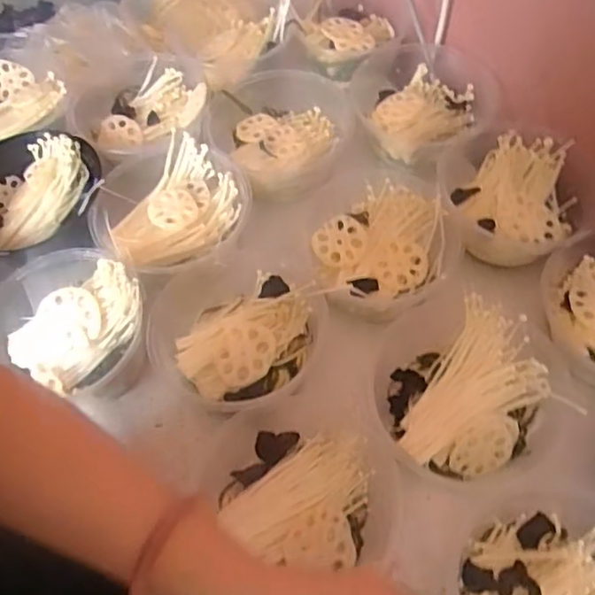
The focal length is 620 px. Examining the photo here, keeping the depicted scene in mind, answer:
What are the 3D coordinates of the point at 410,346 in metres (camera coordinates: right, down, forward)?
(0.108, 0.047, 0.588)

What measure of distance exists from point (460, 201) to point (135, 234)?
0.344 m

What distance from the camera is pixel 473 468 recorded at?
0.530 meters

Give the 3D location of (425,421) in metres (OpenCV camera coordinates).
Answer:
(0.112, 0.109, 0.537)

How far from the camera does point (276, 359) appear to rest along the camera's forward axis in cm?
57.6

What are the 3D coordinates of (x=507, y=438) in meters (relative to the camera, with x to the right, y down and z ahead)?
(0.181, 0.121, 0.528)

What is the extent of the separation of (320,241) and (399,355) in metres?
0.142

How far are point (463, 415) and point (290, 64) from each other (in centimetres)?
47.1

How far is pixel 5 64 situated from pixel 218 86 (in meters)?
0.283

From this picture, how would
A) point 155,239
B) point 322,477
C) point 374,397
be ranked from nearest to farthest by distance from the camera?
point 322,477
point 374,397
point 155,239

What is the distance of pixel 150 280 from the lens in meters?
0.593

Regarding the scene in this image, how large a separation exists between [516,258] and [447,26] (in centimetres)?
30.8

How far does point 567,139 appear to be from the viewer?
650 millimetres

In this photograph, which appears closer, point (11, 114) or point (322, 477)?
point (322, 477)

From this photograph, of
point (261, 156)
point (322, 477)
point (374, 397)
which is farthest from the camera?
point (261, 156)

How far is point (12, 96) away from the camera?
0.817 m

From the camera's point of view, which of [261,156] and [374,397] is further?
[261,156]

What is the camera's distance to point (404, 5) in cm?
83.1

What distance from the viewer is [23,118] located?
771 millimetres

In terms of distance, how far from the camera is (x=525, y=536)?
481 mm

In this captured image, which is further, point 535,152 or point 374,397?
point 535,152

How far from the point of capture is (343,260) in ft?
2.053

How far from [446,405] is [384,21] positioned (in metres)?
0.552
